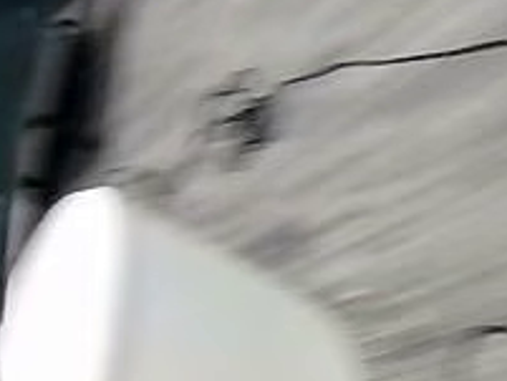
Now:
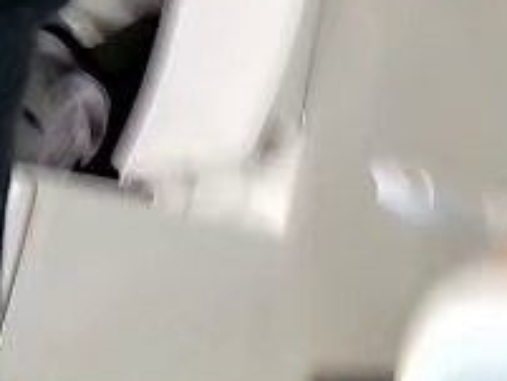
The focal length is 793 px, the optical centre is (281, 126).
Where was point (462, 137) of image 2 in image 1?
out of view
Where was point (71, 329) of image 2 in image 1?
out of view
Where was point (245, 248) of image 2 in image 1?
out of view
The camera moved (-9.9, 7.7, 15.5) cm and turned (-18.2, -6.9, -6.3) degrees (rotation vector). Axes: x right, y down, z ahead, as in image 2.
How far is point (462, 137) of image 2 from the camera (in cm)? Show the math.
In image 1: out of view, so can't triangulate
Depth ~ 68.8 cm
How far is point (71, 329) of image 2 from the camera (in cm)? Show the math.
In image 1: out of view, so can't triangulate
Depth ~ 49.5 cm
